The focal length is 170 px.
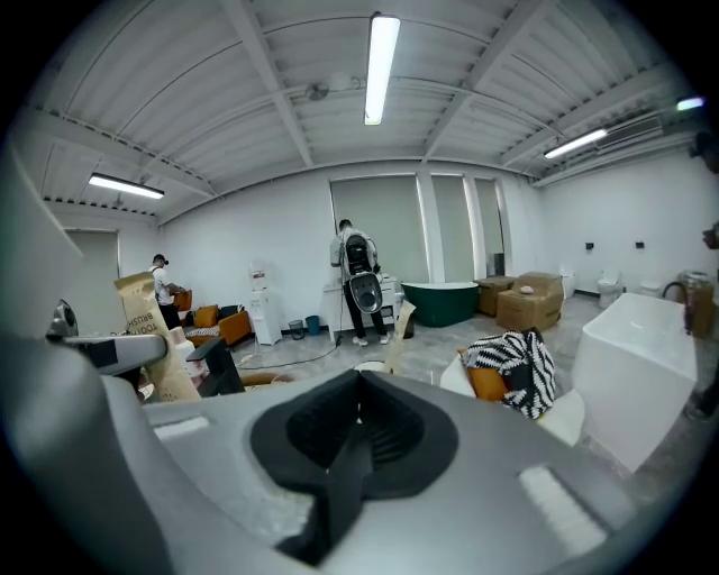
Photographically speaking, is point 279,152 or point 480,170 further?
point 480,170

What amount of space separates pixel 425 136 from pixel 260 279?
3499mm

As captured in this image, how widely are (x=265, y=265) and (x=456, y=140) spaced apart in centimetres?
389.0

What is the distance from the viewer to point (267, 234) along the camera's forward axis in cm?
266.1

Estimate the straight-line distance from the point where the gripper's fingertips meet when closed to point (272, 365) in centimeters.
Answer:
224.9

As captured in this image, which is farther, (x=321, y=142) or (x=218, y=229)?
(x=218, y=229)

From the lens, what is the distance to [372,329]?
2.664m

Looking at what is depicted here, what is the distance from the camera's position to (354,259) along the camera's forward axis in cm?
190.1

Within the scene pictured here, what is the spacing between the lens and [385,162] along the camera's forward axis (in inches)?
105.16

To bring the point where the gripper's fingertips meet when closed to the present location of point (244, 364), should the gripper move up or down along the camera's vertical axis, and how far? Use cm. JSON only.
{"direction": "down", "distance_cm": 96.7}

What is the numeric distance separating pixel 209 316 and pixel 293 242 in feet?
6.660

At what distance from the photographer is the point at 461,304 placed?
2.320m

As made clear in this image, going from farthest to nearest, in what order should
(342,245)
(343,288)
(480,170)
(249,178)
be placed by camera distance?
1. (480,170)
2. (249,178)
3. (343,288)
4. (342,245)

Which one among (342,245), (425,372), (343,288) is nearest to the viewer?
(425,372)

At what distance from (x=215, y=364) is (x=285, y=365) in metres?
1.896

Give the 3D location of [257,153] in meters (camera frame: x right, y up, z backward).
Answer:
(-1.562, 2.026, -1.925)

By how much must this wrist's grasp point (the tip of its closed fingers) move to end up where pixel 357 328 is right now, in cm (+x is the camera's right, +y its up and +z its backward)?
(-4.0, -47.4, -203.1)

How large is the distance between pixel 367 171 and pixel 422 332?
284.5 cm

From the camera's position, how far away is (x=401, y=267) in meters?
2.969

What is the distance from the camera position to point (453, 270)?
9.868ft

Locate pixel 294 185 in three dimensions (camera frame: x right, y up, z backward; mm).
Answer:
(-1164, 1779, -2601)

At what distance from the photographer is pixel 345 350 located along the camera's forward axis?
82.09 inches

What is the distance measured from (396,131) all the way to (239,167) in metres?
2.563

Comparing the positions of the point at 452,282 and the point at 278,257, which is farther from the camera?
the point at 452,282

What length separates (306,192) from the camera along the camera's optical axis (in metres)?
2.638

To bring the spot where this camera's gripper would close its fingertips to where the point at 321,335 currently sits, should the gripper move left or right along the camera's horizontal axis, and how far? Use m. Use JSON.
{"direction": "left", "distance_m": 0.642}

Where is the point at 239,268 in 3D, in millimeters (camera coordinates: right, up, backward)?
(-2202, 335, -2685)
